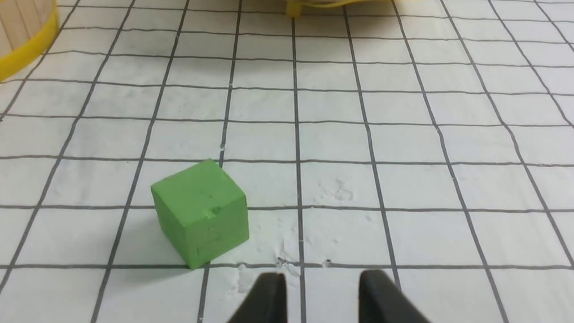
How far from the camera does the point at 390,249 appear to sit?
266 mm

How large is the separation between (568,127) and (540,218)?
96mm

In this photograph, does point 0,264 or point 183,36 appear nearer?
point 0,264

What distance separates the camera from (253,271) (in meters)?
0.255

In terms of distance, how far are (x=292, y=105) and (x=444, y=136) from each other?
4.13 inches

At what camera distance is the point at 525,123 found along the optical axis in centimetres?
34.8

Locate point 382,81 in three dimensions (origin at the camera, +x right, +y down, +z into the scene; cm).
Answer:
(7.2, -6.0, 38.4)

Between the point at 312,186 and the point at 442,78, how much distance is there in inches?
6.12

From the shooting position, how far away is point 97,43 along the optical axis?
1.370 ft

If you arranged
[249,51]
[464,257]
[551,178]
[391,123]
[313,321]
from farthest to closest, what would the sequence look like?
[249,51]
[391,123]
[551,178]
[464,257]
[313,321]

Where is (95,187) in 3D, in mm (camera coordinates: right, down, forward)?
(-110, 15, 299)

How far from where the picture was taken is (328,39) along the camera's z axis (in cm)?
42.8

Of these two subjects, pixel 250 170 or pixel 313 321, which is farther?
pixel 250 170

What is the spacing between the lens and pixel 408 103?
363 mm

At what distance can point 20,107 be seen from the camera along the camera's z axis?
0.353 m

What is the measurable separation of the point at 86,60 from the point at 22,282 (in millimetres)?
202

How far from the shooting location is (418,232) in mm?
275

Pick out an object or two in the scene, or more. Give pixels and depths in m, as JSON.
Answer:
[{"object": "green cube", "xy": [201, 212], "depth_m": 0.238}]
